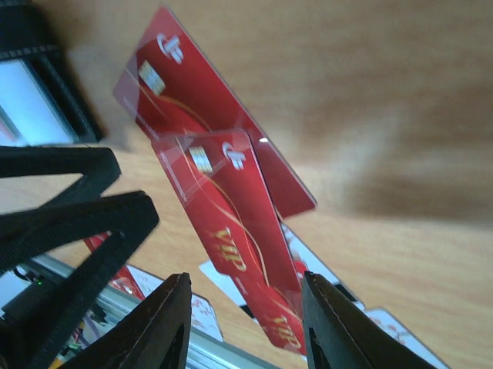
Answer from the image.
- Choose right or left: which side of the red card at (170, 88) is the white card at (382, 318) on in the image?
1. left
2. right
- 2
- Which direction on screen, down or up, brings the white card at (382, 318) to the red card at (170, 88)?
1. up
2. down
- 1
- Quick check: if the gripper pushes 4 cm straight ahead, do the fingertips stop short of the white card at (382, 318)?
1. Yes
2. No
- 2
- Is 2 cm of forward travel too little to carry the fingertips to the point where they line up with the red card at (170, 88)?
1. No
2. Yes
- 2
